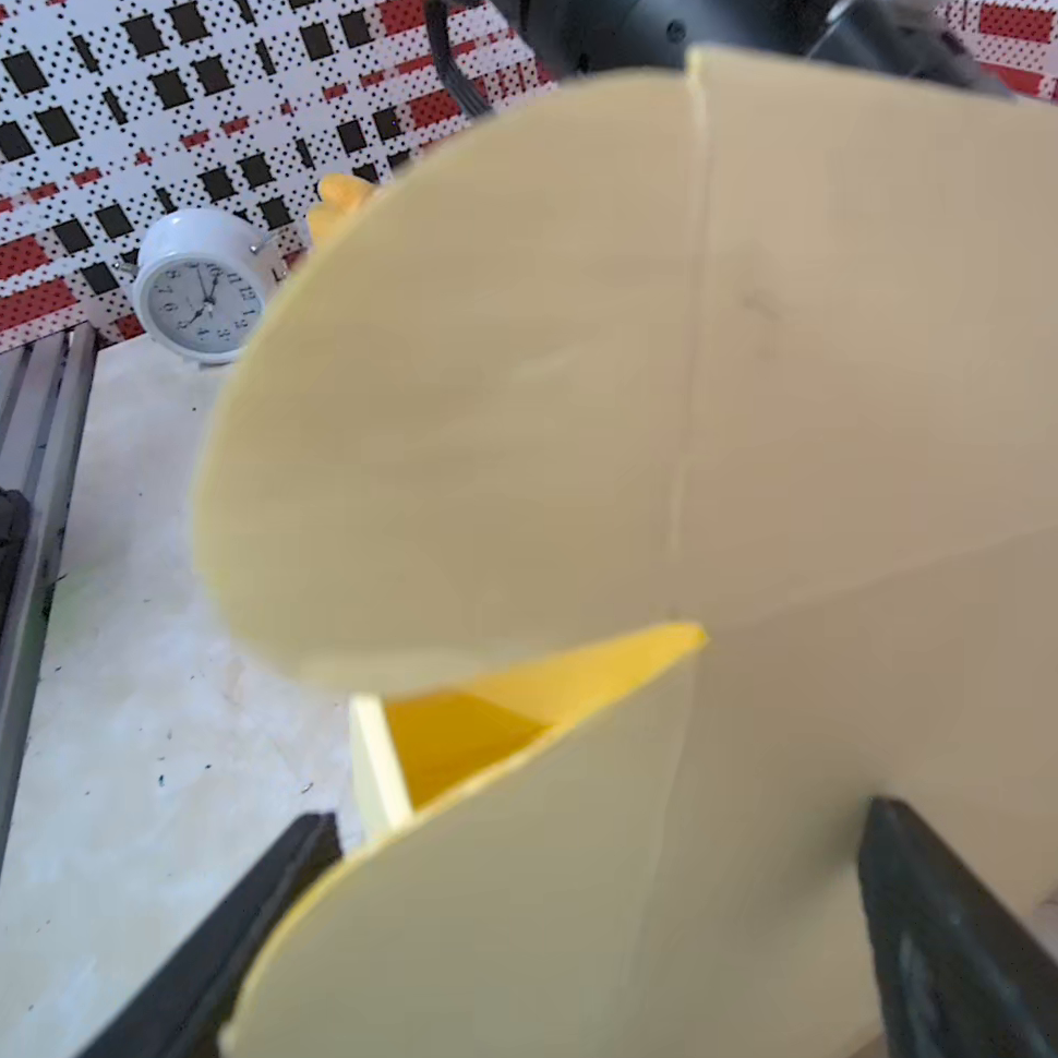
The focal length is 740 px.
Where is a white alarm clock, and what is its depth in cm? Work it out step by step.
Pixel: (212, 271)
Endpoints: (162, 343), (236, 217)
Size in the image = sqrt((236 - 162)**2 + (343 - 217)**2) = 146 px
True size ~ 9.2 cm
Distance from the camera = focal length * true size / size in the image = 740 * 9.2 / 146 = 46.6 cm
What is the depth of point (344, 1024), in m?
0.062
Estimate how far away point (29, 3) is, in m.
0.483
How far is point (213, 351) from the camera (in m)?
0.493
